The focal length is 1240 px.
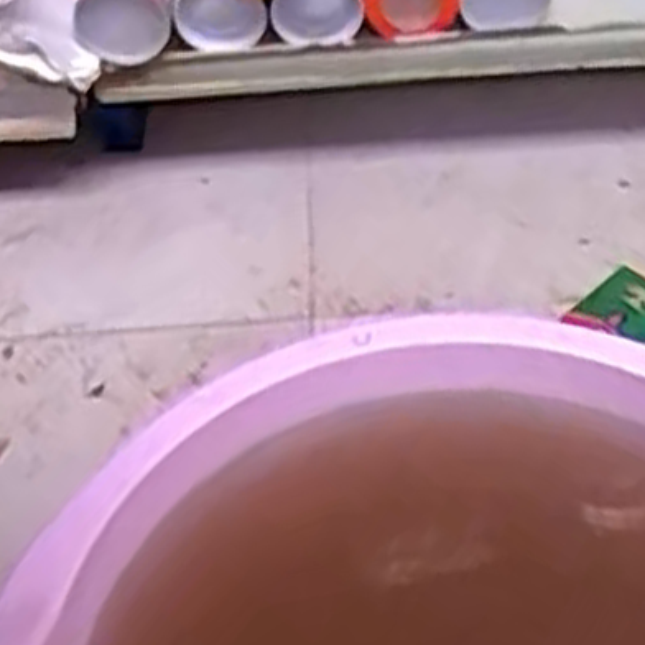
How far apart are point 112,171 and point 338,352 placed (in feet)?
1.333

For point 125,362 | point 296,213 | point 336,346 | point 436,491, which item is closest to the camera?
point 336,346

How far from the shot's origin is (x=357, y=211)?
3.018ft

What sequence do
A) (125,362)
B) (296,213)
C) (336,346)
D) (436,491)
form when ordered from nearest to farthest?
(336,346), (125,362), (296,213), (436,491)

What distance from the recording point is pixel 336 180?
94.4 centimetres

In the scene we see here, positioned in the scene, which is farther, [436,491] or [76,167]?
[436,491]

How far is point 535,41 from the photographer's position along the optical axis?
870mm

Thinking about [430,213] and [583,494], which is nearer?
[430,213]

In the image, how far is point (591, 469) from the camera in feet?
4.354

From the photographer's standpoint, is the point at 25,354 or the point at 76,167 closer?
the point at 25,354

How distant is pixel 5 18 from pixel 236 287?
9.28 inches

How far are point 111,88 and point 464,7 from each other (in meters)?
0.249

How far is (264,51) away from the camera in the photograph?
85.6 centimetres

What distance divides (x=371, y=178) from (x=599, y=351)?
38.8 centimetres

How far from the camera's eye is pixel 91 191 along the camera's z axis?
949 millimetres

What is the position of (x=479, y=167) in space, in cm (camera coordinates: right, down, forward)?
(12.4, -12.3, 97.3)

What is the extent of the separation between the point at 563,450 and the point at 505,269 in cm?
45.9

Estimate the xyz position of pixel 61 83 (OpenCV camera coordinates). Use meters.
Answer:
(-0.176, -0.162, 0.841)

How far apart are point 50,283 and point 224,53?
203 mm

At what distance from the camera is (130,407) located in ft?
2.641

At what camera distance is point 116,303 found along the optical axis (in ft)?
2.844

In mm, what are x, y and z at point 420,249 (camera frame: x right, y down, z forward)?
(70, -52, 883)

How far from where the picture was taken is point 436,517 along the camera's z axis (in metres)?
1.332
